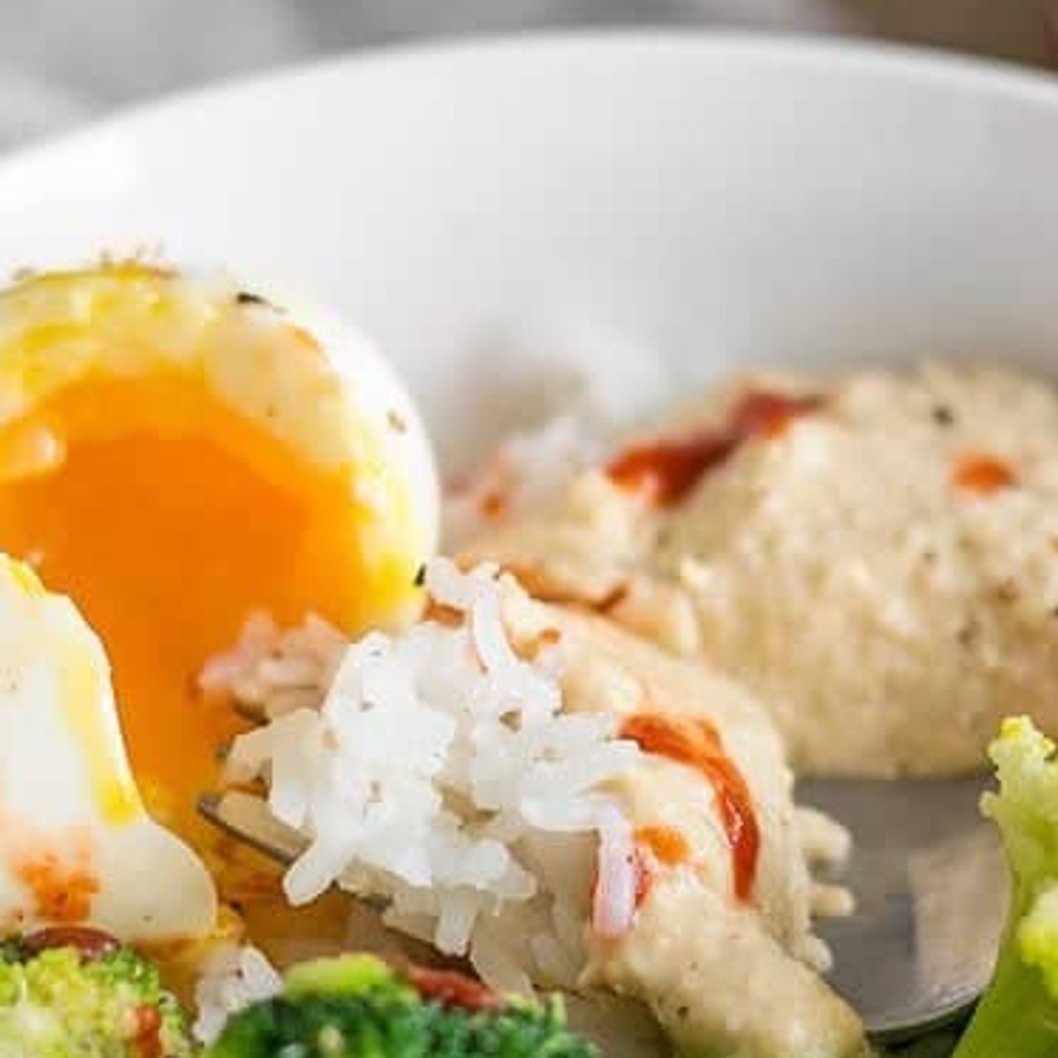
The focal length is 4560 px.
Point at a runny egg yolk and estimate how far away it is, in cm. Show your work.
Location: (171, 548)
Edges: (52, 395), (239, 730)
Span in the image = √((239 − 52)² + (730 − 395)²) = 384 px
True span ≈ 3.0 cm
Distance from the camera = focal length × true span ÷ span in the image = 4560 × 3.0 ÷ 384 = 35.6 cm
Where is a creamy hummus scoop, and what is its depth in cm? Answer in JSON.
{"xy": [948, 563], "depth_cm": 36.9}
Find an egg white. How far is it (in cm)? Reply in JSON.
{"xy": [163, 338], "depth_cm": 35.7}
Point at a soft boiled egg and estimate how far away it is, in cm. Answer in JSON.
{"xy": [168, 475], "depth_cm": 35.9}
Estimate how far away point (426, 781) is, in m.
0.334
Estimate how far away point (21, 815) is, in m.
0.331
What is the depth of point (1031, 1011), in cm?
31.7
